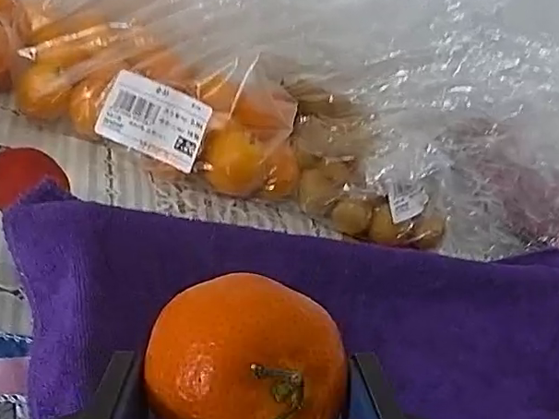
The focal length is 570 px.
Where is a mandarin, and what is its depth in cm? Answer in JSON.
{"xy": [245, 372], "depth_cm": 10.2}
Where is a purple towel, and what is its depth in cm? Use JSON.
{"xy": [485, 349], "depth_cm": 31.4}
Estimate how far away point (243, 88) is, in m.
0.288
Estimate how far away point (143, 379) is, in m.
0.111
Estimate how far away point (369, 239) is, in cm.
33.7
